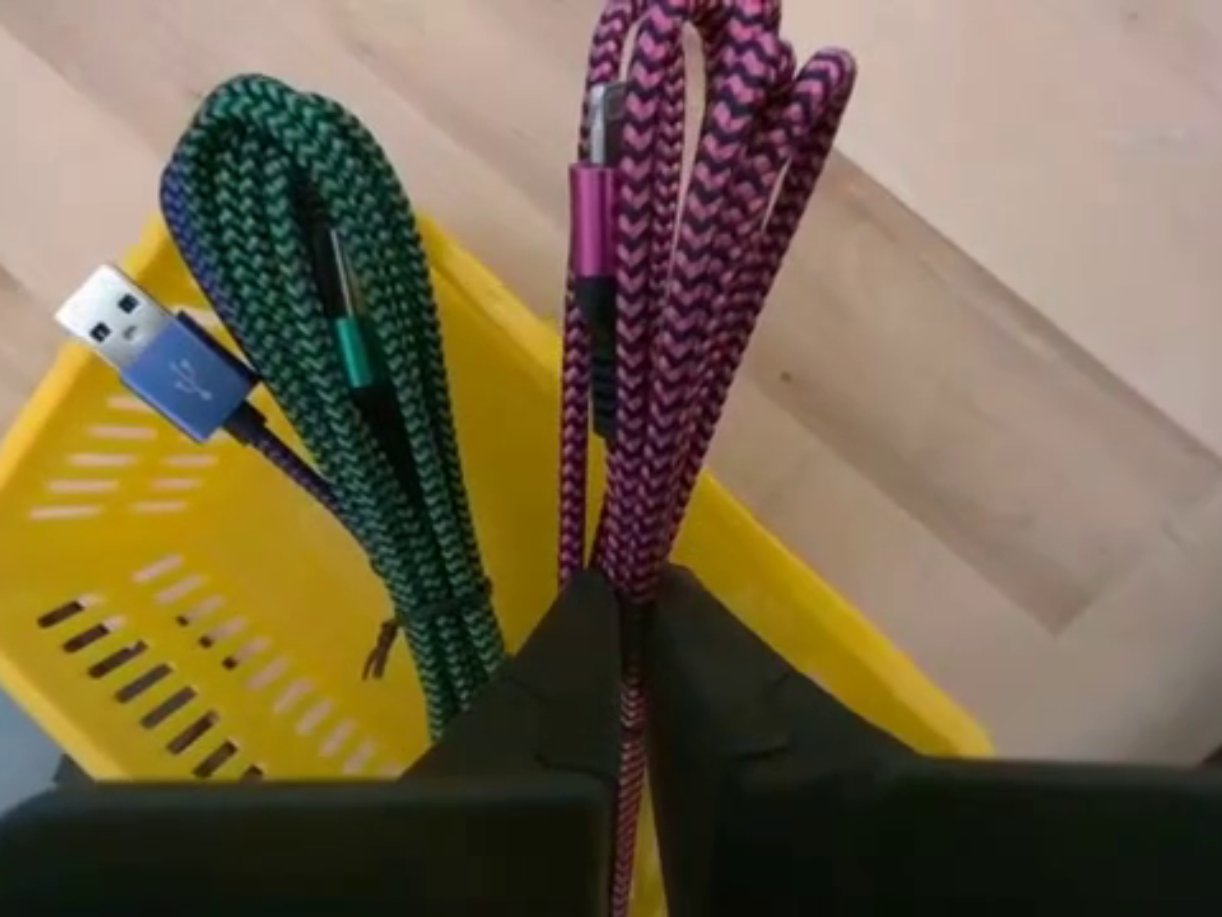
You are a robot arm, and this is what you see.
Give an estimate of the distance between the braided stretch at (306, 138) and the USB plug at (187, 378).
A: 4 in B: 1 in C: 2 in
C

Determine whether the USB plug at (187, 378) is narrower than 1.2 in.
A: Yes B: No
A

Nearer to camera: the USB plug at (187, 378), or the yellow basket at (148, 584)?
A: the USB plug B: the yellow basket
A

